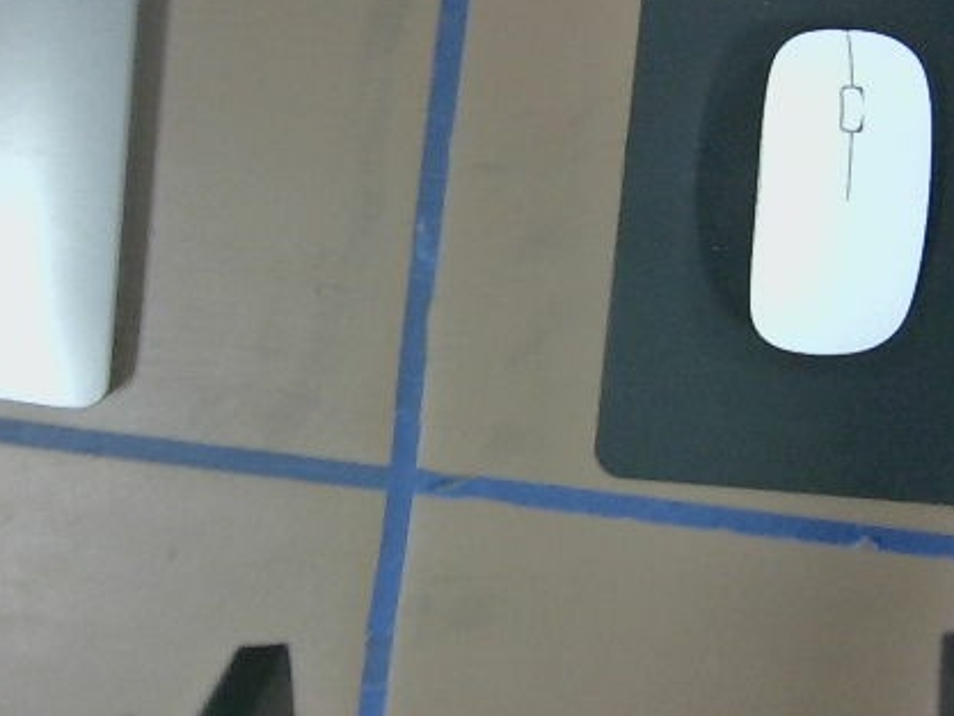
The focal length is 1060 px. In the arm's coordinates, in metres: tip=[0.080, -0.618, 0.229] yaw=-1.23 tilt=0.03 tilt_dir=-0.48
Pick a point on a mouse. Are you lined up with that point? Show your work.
Mouse: at (843, 177)
Spot straight below the gripper: (552, 378)
Gap right in the picture ≈ 0.098 m
Gap up in the picture ≈ 0.072 m
Picture right, in the arm's axes = (cos(yaw), sin(yaw)) = (cos(-1.23), sin(-1.23)) = (0.334, -0.942)
Picture up, in the arm's axes = (-sin(yaw), cos(yaw)) = (0.942, 0.334)
Move = gap right · picture right + gap up · picture up = 0.098 · (0.334, -0.942) + 0.072 · (0.942, 0.334) = (0.101, -0.068) m
Goal = tip + move = (0.080, -0.618) + (0.101, -0.068) = (0.181, -0.686) m
Length of the move = √(0.101² + (-0.068)²) = 0.122 m
Lined up (within 0.02 m)? 0.122 ≥ 0.02, so no
